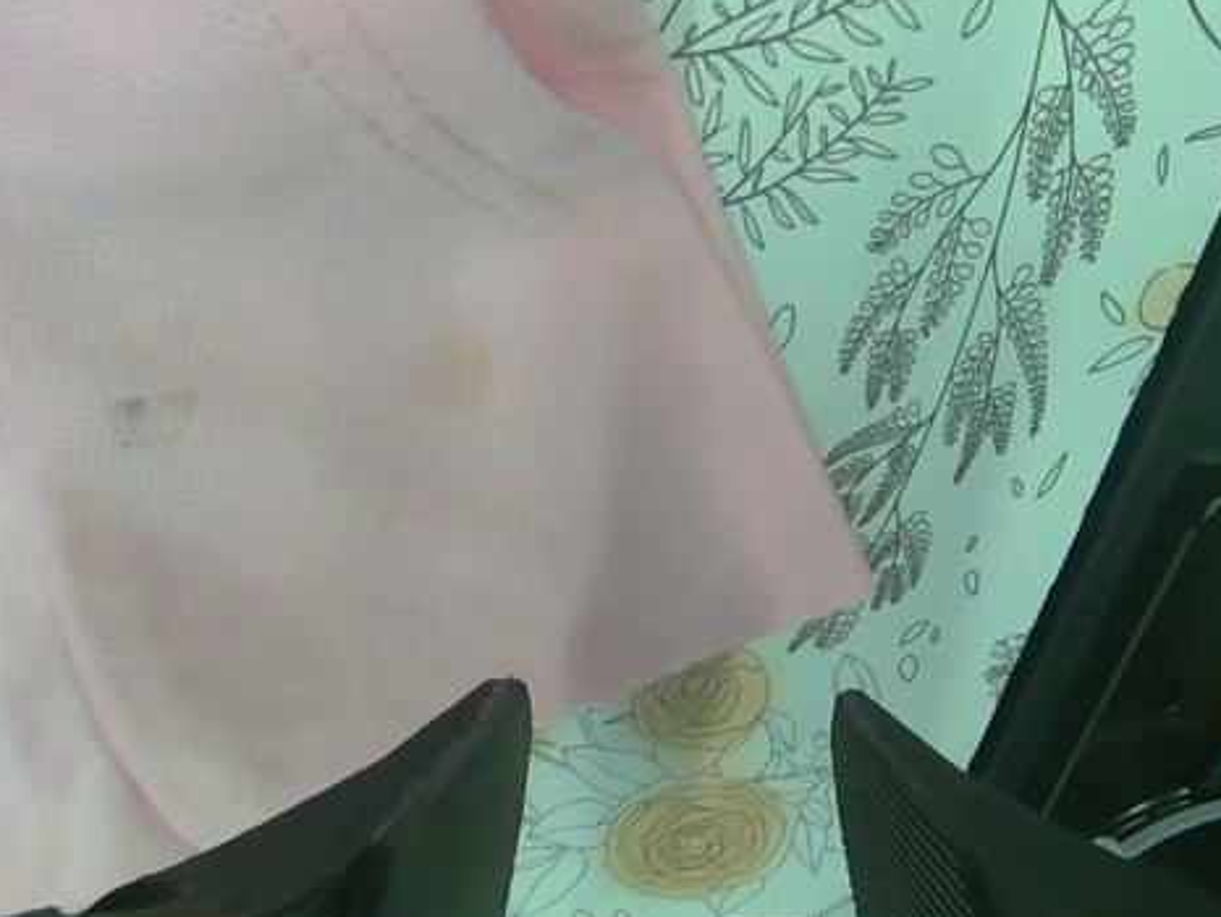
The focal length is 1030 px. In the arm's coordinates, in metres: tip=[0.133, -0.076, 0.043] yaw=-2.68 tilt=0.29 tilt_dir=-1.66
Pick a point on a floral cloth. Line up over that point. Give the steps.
Floral cloth: at (978, 148)
Spot straight below the gripper: (647, 588)
Gap right in the image ≈ 0.046 m
Gap up in the image ≈ 0.069 m
Image right, in the arm's axes = (cos(yaw), sin(yaw)) = (cos(-2.68), sin(-2.68)) = (-0.895, -0.445)
Image up, in the arm's axes = (-sin(yaw), cos(yaw)) = (0.445, -0.895)
Move = gap right × image right + gap up × image up = 0.046 × (-0.895, -0.445) + 0.069 × (0.445, -0.895) = (-0.010, -0.082) m
Goal = tip + move = (0.133, -0.076) + (-0.010, -0.082) = (0.123, -0.158) m
Distance to move = √((-0.010)² + (-0.082)²) = 0.083 m
Lined up to begin with (within 0.02 m)? 0.083 ≥ 0.02, so no
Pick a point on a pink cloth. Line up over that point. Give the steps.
Pink cloth: at (326, 378)
Spot straight below the gripper: (647, 588)
Gap right in the image ≈ -0.045 m
Gap up in the image ≈ 0.040 m
Image right, in the arm's axes = (cos(yaw), sin(yaw)) = (cos(-2.68), sin(-2.68)) = (-0.895, -0.445)
Image up, in the arm's axes = (-sin(yaw), cos(yaw)) = (0.445, -0.895)
Move = gap right × image right + gap up × image up = -0.045 × (-0.895, -0.445) + 0.040 × (0.445, -0.895) = (0.058, -0.016) m
Goal = tip + move = (0.133, -0.076) + (0.058, -0.016) = (0.191, -0.092) m
Distance to move = √(0.058² + (-0.016)²) = 0.060 m
Lined up to begin with (within 0.02 m)? 0.060 ≥ 0.02, so no
